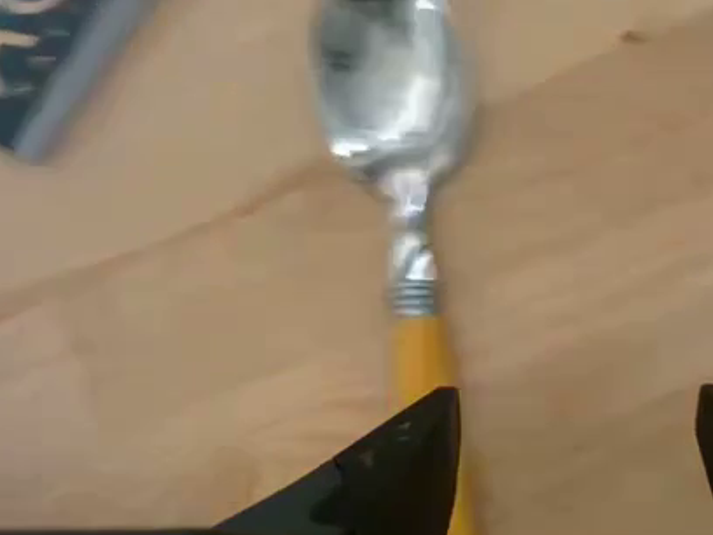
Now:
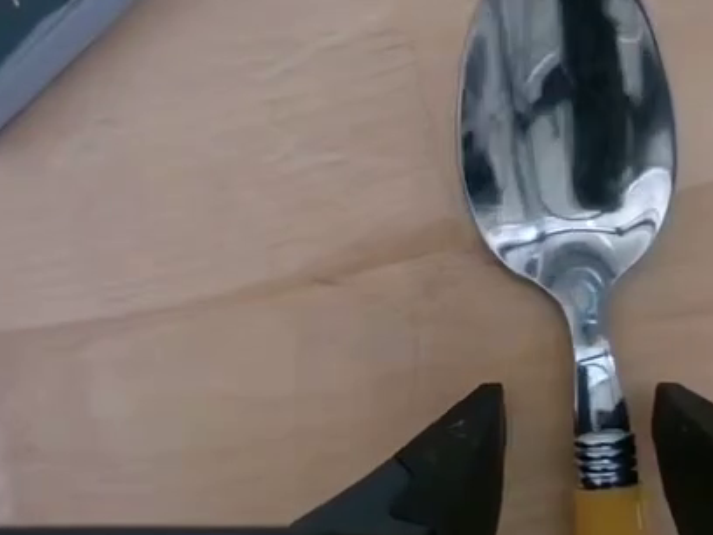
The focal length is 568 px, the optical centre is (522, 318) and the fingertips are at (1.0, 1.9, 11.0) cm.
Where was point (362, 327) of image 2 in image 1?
[274, 241]
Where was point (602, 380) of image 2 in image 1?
[414, 245]
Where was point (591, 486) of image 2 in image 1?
[403, 317]
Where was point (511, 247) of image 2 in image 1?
[349, 157]
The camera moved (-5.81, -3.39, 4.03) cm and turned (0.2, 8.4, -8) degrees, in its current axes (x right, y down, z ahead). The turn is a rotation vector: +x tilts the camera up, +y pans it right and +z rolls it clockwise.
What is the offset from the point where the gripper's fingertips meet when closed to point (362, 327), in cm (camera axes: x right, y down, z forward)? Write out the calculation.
In image 1: (274, 241)
Lens distortion: small
Corrected for the turn = (274, 241) rotated by (-0.2, -8.4, 8) degrees = (182, 195)
Parallax in x = 182 - 362 = -180 px
Pixels from centre = 182 - 522 = -340 px
Depth = (focal length * move right - pixels from centre * move ahead) / parallax = (568 * (-5.81) - (-340) * 4.03) / (-180) = (-3300.08 - (-1370.2)) / (-180) = -1929.88 / (-180) = 10.7 cm
Right of the camera = (x - centre x) * depth / focal length = (362 - 522) * 10.7 / 568 = -3.0 cm
Down from the camera = (y - centre y) * depth / focal length = (327 - 318) * 10.7 / 568 = 0.2 cm
Offset = (right, down, depth) - fingertips = (-3.0, 0.2, 10.7) - (1.0, 1.9, 11.0) = (-4.0, -1.7, -0.3) cm
Between the fingers? maybe
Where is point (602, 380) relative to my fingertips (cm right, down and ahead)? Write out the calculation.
In image 1: (414, 245)
Lens distortion: small
Corrected for the turn = (414, 245) rotated by (-0.2, -8.4, 8) degrees = (337, 223)
Parallax in x = 337 - 602 = -265 px
Pixels from centre = 337 - 522 = -185 px
Depth = (focal length * move right - pixels from centre * move ahead) / parallax = (568 * (-5.81) - (-185) * 4.03) / (-265) = (-3300.08 - (-745.55)) / (-265) = -2554.53 / (-265) = 9.6 cm
Right of the camera = (x - centre x) * depth / focal length = (602 - 522) * 9.6 / 568 = 1.4 cm
Down from the camera = (y - centre y) * depth / focal length = (380 - 318) * 9.6 / 568 = 1.0 cm
Offset = (right, down, depth) - fingertips = (1.4, 1.0, 9.6) - (1.0, 1.9, 11.0) = (0.4, -0.9, -1.4) cm
Between the fingers? maybe
